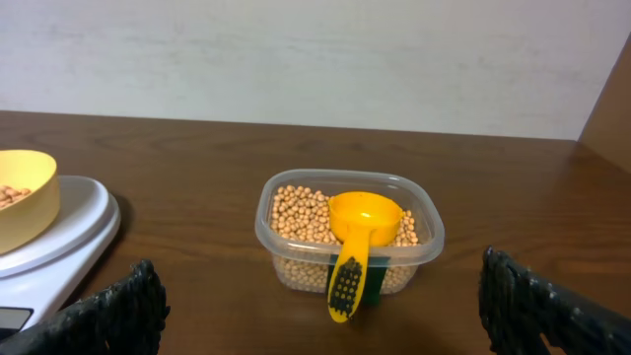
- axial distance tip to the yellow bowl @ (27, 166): 0.210 metres
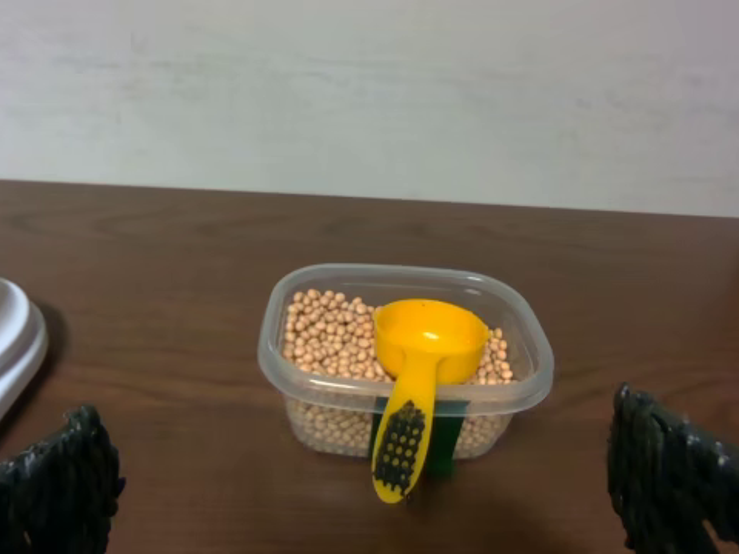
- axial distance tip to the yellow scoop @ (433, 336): 0.188 metres
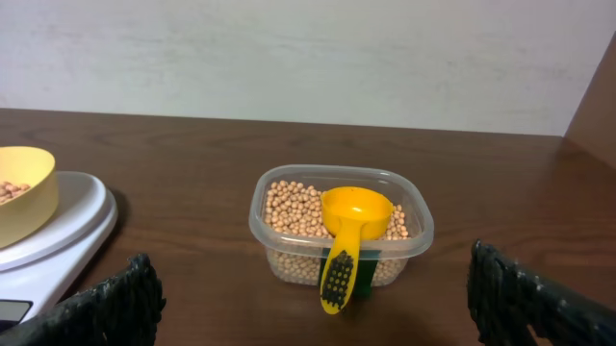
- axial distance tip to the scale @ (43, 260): 0.138 metres
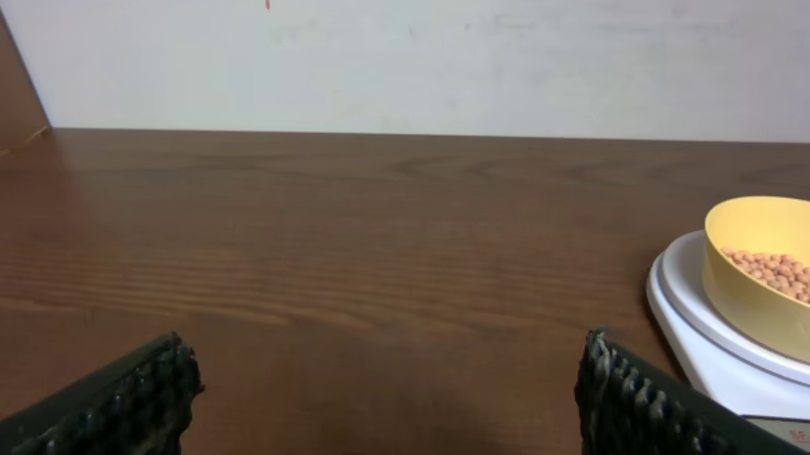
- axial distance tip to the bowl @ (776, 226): 0.197 metres
